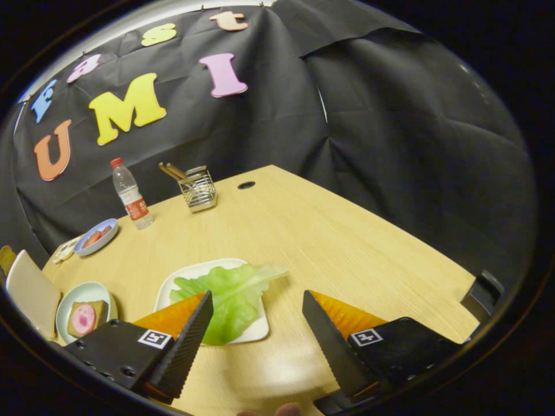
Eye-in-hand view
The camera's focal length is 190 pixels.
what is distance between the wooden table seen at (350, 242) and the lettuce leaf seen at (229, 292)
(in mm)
It comes to 179 mm.
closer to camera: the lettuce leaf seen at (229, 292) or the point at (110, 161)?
The lettuce leaf seen at (229, 292) is in front.
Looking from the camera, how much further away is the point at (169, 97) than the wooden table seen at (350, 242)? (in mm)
The gap is 308 mm.
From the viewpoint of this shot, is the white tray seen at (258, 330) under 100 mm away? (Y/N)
N
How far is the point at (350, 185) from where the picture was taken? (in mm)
Estimated at 822 mm.
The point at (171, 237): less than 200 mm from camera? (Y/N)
N
